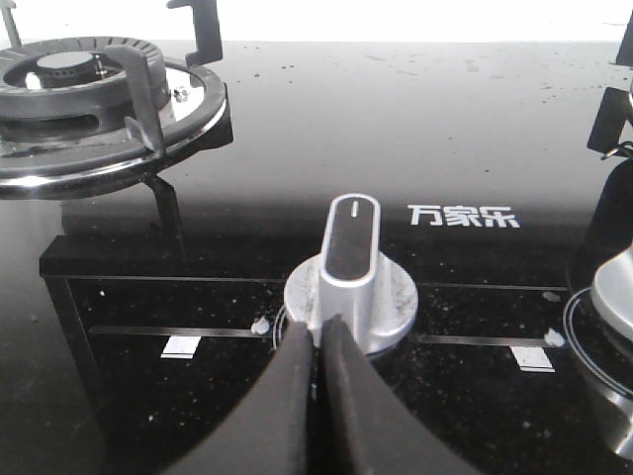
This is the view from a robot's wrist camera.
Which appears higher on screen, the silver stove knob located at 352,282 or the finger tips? The silver stove knob located at 352,282
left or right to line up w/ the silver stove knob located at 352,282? Right
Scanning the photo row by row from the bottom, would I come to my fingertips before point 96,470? No
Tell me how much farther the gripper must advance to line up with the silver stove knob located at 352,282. 1.9 cm
